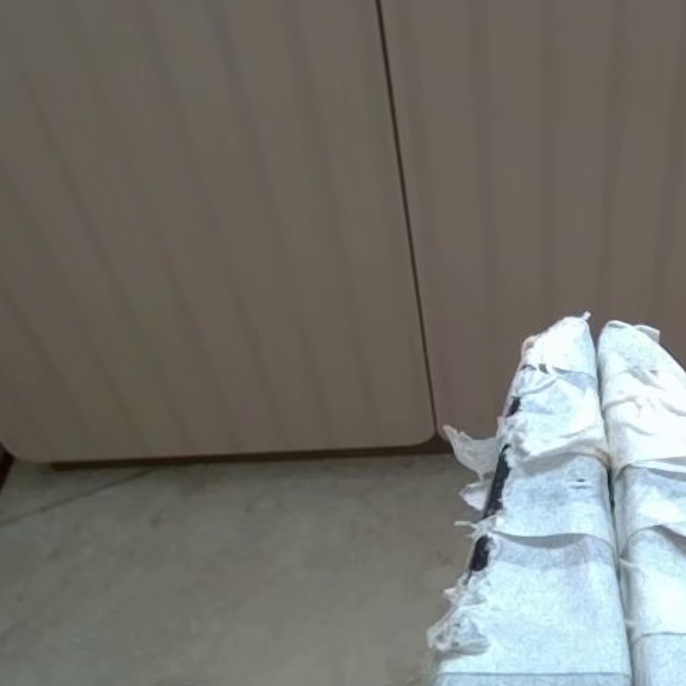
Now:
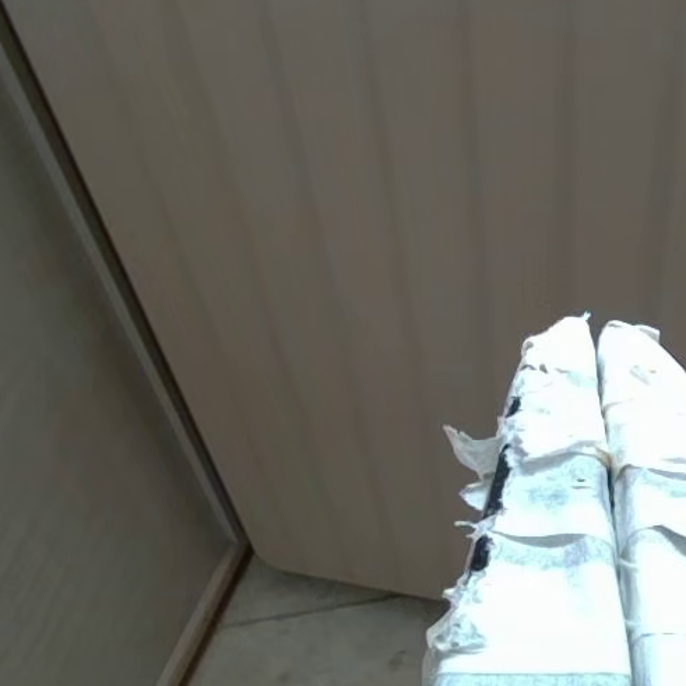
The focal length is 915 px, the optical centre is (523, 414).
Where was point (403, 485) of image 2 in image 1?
[113, 335]
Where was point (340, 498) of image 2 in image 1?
[64, 364]
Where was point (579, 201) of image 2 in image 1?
[161, 21]
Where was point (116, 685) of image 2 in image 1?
out of view
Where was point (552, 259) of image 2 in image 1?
[160, 78]
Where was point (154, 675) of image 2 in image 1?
out of view
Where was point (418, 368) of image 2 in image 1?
[88, 207]
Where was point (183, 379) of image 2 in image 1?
out of view
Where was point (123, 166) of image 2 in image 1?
out of view
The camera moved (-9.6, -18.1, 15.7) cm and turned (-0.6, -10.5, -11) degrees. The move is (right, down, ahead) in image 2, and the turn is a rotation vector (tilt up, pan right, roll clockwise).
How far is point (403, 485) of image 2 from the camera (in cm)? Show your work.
Same point in image 1: (113, 335)
Lens distortion: small
With the camera's turn undone = (113, 335) rotated by (0.6, 10.5, 11) degrees = (321, 273)
Parallax in y = 273 - 485 = -212 px
Pixels from centre = 273 - 414 = -141 px
Depth = (focal length * move down - pixels from centre * move ahead) / parallax = (915 * (-18.1) - (-141) * 15.7) / (-212) = (-16561.5 - (-2213.7)) / (-212) = -14347.8 / (-212) = 67.7 cm
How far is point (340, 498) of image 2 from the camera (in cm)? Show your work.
Same point in image 1: (64, 364)
Lens distortion: small
With the camera's turn undone = (64, 364) rotated by (0.6, 10.5, 11) degrees = (274, 293)
Parallax in y = 293 - 498 = -205 px
Pixels from centre = 293 - 414 = -121 px
Depth = (focal length * move down - pixels from centre * move ahead) / parallax = (915 * (-18.1) - (-121) * 15.7) / (-205) = (-16561.5 - (-1899.7)) / (-205) = -14661.8 / (-205) = 71.5 cm
